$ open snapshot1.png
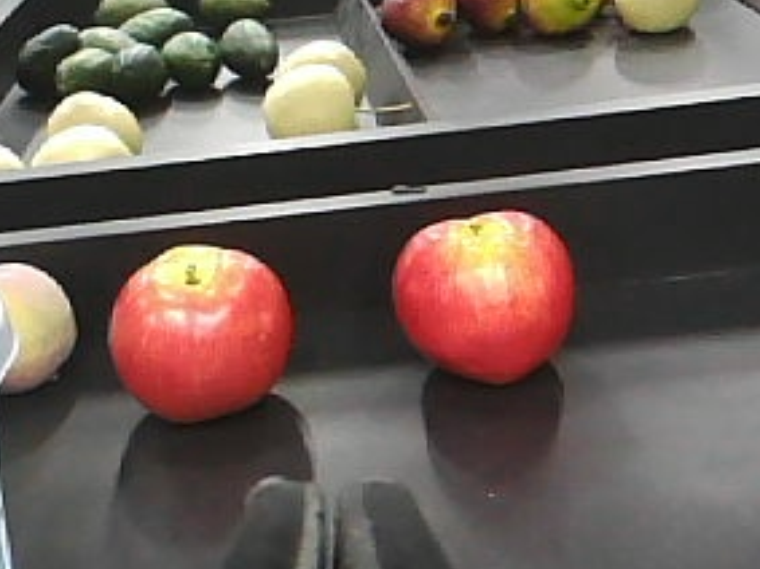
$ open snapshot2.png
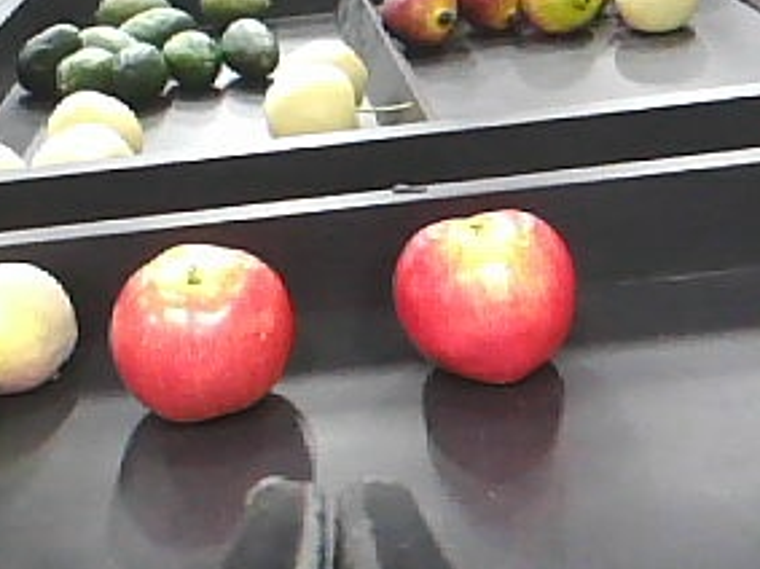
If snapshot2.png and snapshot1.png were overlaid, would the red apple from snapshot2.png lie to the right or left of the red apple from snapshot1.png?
Left.

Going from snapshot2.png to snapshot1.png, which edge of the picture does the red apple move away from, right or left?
Left.

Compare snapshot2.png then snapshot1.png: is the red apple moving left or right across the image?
Right.

